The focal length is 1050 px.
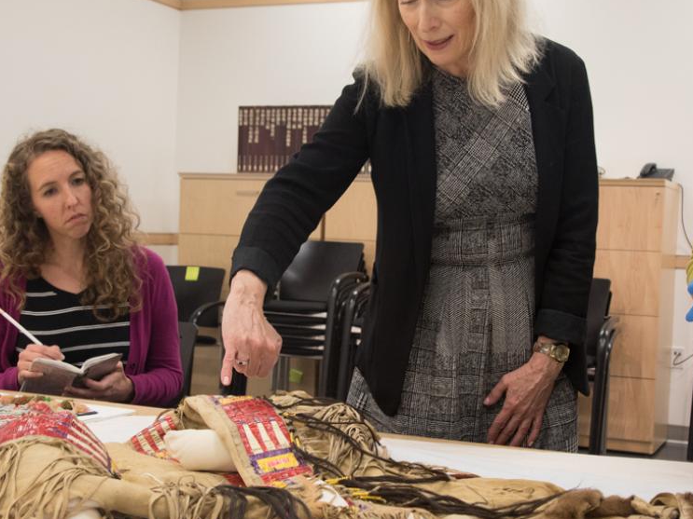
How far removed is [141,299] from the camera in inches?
102

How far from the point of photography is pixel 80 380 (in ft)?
7.39

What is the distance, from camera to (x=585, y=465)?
5.04 feet

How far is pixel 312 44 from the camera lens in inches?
250

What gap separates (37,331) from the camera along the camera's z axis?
2.49 meters

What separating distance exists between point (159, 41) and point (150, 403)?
4472 millimetres

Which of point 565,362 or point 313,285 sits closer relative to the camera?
point 565,362

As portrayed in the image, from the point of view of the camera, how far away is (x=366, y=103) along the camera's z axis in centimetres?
180

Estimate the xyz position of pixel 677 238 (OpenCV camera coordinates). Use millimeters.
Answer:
(1738, -114, 5541)

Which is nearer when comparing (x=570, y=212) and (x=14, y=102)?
(x=570, y=212)

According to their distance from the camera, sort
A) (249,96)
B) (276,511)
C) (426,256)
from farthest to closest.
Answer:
(249,96) > (426,256) > (276,511)

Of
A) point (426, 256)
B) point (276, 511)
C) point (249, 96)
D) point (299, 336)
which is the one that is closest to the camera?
point (276, 511)

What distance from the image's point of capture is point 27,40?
17.8 ft

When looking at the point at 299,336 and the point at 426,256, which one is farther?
the point at 299,336

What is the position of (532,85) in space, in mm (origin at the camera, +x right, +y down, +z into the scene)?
(308, -290, 1740)

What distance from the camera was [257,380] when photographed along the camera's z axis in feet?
19.3

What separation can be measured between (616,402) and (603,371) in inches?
44.1

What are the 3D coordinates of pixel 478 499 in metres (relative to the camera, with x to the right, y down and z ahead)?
(0.16, 0.29, 1.25)

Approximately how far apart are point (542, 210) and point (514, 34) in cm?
29

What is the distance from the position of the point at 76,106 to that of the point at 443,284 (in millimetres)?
4444

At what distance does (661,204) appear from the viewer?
500cm

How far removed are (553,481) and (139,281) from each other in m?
1.42

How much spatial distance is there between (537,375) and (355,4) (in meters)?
4.80
